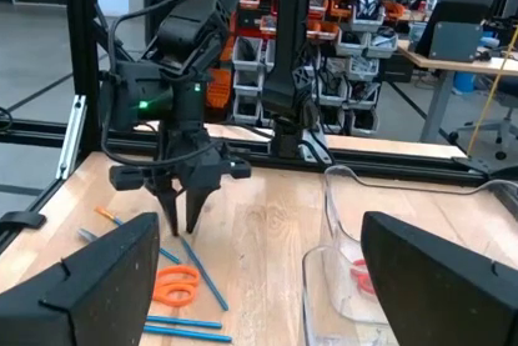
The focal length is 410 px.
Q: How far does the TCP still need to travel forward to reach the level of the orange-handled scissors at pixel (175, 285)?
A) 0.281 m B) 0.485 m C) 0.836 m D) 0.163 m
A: A
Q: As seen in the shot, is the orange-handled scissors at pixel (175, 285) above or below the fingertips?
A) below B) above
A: A
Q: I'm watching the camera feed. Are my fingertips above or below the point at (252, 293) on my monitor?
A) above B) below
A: A
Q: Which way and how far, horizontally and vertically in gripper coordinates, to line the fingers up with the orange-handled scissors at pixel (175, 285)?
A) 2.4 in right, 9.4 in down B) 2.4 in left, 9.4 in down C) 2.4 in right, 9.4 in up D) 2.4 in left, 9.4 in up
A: B
